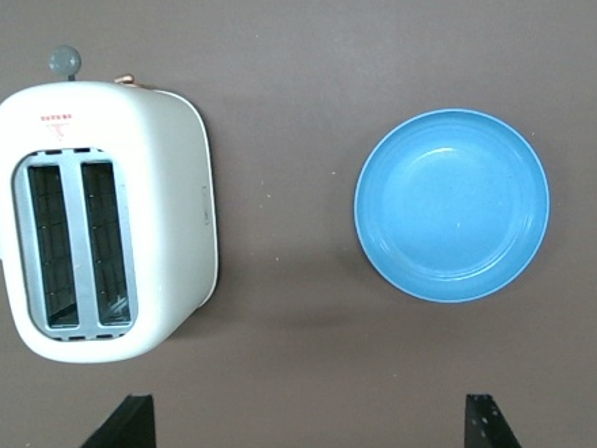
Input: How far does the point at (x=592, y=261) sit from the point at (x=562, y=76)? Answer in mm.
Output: 199
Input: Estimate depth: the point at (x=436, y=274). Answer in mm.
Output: 549
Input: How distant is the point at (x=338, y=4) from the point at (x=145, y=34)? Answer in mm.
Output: 200
